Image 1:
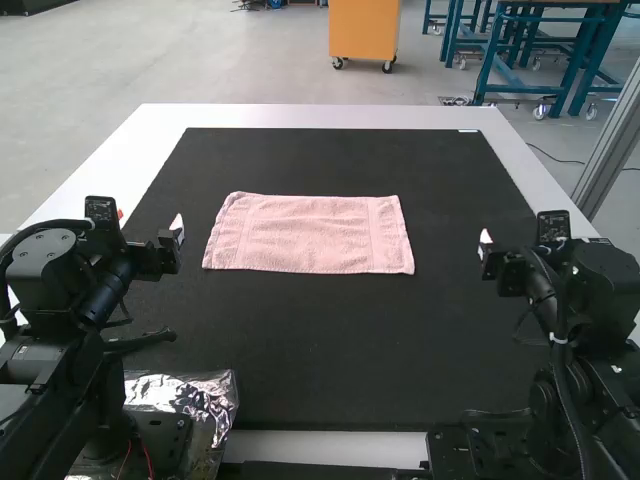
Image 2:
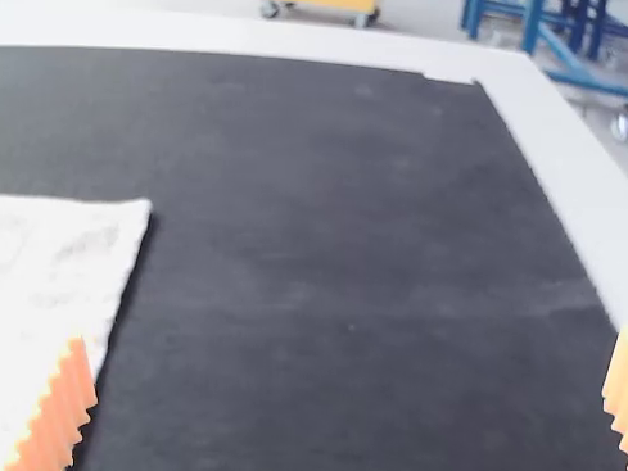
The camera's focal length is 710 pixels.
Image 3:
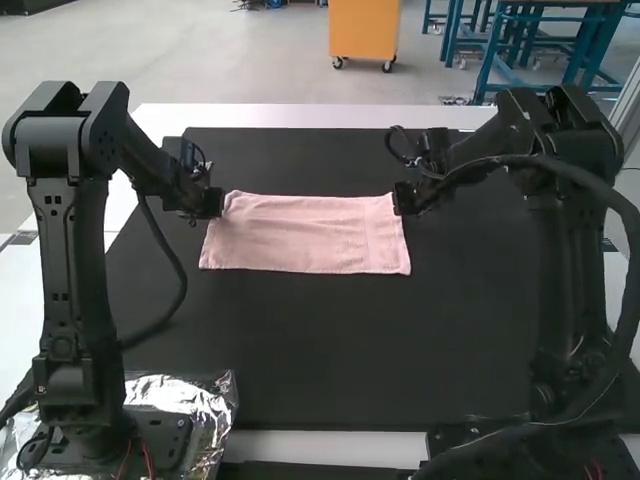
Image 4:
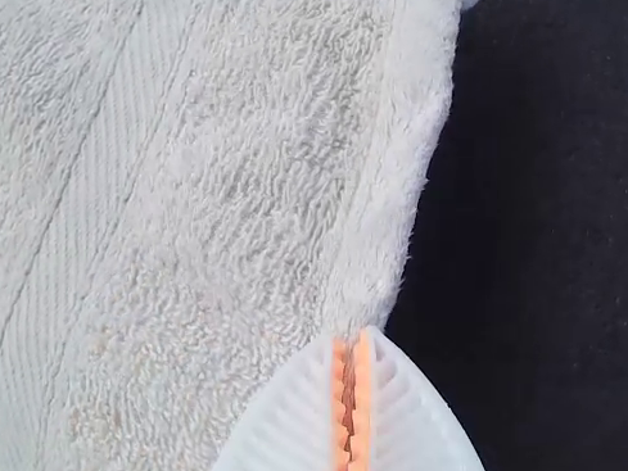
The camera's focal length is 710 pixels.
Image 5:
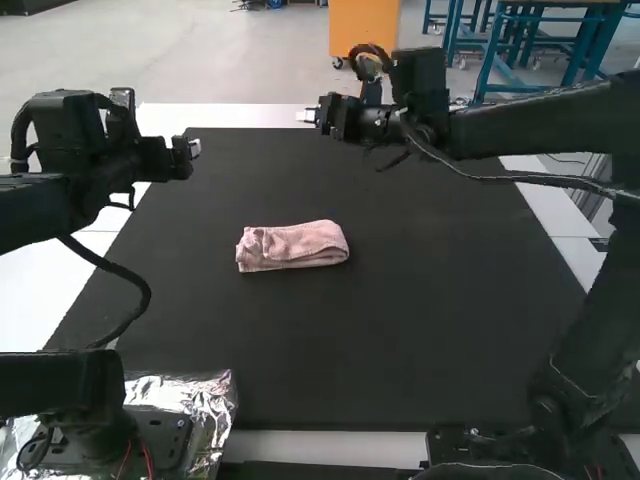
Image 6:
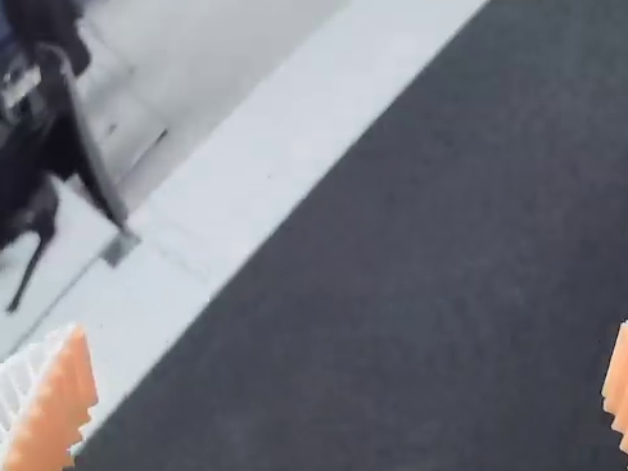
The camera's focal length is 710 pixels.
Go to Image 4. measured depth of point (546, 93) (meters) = 0.15
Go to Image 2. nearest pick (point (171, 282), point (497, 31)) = point (171, 282)
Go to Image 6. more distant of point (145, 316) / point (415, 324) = point (145, 316)
